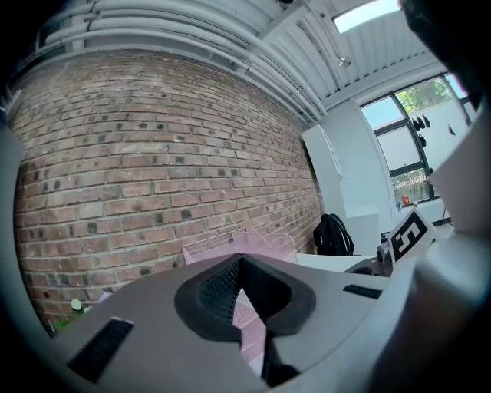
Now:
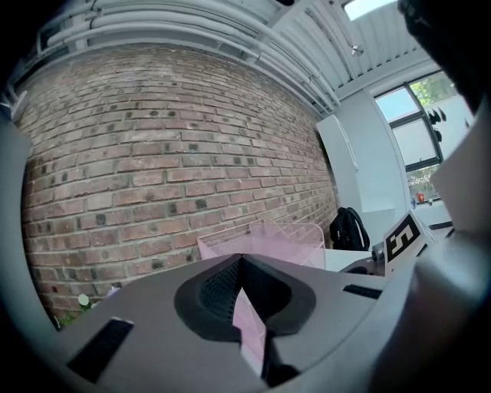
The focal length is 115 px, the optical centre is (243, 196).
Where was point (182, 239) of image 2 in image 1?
[168, 247]
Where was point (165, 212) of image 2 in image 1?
[152, 221]
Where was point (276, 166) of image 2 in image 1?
[260, 176]
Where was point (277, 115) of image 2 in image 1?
[263, 126]
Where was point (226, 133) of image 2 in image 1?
[212, 146]
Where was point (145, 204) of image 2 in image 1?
[133, 214]
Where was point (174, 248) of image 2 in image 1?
[161, 255]
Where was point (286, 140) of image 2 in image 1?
[271, 151]
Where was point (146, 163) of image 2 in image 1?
[135, 174]
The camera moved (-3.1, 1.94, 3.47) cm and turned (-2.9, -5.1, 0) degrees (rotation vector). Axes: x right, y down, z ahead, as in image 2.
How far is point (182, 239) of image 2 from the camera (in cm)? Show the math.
Match in image 1: (168, 247)
Lens distortion: too large to triangulate
Depth by eye ~ 36.4 cm
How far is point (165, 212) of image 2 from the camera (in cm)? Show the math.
Match in image 1: (152, 221)
Lens distortion: too large to triangulate
Depth by eye ~ 34.8 cm
